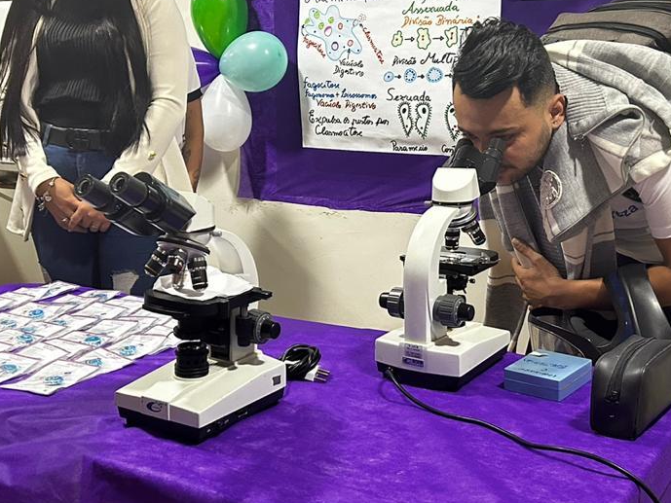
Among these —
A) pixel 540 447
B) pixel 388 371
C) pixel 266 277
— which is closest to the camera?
pixel 540 447

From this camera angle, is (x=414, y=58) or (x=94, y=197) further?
(x=414, y=58)

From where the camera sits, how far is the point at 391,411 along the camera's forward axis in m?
1.25

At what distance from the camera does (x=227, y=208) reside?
2.98 meters

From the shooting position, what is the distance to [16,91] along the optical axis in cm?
262

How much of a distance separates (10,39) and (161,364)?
1611mm

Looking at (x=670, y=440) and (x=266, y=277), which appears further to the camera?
(x=266, y=277)

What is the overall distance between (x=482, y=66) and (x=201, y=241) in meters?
0.55

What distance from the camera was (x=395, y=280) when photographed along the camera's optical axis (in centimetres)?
268

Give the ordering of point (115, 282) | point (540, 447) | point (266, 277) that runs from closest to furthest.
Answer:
1. point (540, 447)
2. point (115, 282)
3. point (266, 277)

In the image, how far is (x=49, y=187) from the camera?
255 cm

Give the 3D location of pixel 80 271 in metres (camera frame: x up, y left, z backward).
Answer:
(-0.06, 0.74, -2.55)

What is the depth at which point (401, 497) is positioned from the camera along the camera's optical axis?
0.99m

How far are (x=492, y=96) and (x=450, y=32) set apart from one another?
3.55 ft

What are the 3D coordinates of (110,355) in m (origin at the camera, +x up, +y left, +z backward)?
(-0.18, 0.39, -1.52)

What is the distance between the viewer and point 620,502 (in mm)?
981

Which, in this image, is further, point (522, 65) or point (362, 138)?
point (362, 138)

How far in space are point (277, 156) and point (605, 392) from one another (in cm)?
188

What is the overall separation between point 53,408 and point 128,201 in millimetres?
325

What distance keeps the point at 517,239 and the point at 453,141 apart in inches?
32.2

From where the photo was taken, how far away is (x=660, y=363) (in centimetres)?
117

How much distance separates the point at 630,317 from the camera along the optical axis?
144cm

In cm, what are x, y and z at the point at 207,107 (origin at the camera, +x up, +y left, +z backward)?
(43, 38, -264)
